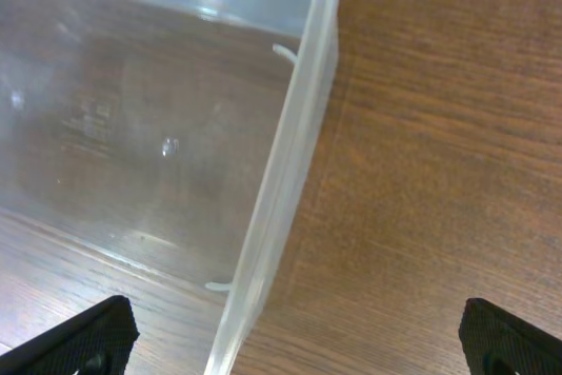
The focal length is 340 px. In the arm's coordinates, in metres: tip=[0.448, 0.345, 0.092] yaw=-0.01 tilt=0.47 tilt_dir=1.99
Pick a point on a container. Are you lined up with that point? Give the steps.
Container: at (143, 103)
Where the gripper would land: (330, 249)
Error right in the picture ≈ -0.119 m
Error up in the picture ≈ 0.087 m
Picture right, in the arm's axes = (cos(yaw), sin(yaw)) = (cos(-0.01), sin(-0.01)) = (1.000, -0.010)
Picture up, in the arm's axes = (-sin(yaw), cos(yaw)) = (0.010, 1.000)
Move = error right × picture right + error up × picture up = -0.119 × (1.000, -0.010) + 0.087 × (0.010, 1.000) = (-0.118, 0.088) m
New position = tip + move = (0.448, 0.345) + (-0.118, 0.088) = (0.330, 0.433) m
Distance to move = √((-0.118)² + 0.088²) = 0.147 m
Lined up (within 0.02 m)? 0.147 ≥ 0.02, so no
